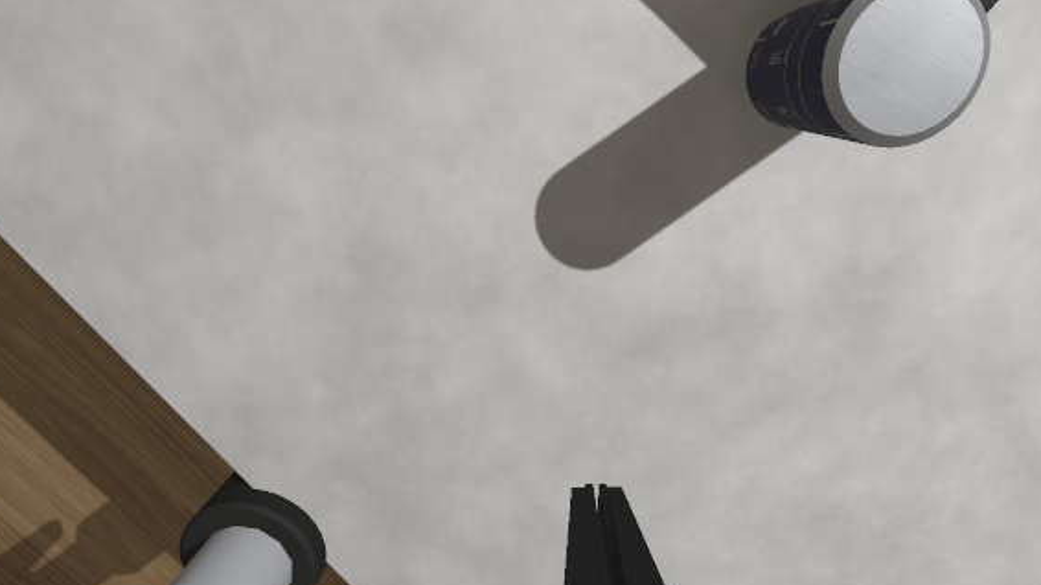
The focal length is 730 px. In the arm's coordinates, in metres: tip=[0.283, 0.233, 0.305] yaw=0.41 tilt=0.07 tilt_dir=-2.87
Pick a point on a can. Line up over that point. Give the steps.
Can: pixel (874, 61)
Where the gripper would land: (588, 214)
Offset right in the picture ~ 0.089 m
Offset up in the picture ~ 0.072 m
Picture right, in the arm's axes = (cos(yaw), sin(yaw)) = (cos(0.41), sin(0.41)) = (0.917, 0.399)
Picture up, in the arm's axes = (-sin(yaw), cos(yaw)) = (-0.399, 0.917)
Move = offset right * picture right + offset up * picture up = 0.089 * (0.917, 0.399) + 0.072 * (-0.399, 0.917) = (0.053, 0.102) m
Target = tip + move = (0.283, 0.233) + (0.053, 0.102) = (0.336, 0.335) m
Distance to move = sqrt(0.053**2 + 0.102**2) = 0.115 m
Already lined up (within 0.02 m)? 0.115 >= 0.02, so no
